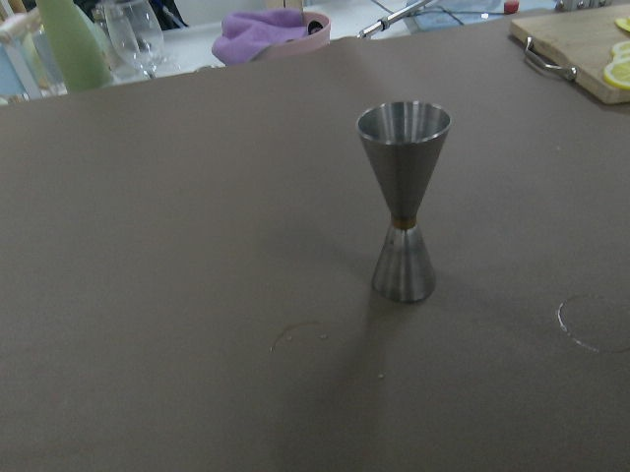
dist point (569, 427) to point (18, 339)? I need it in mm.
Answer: 331
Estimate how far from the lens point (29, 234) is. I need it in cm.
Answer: 39.5
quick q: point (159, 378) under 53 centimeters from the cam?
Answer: Yes.
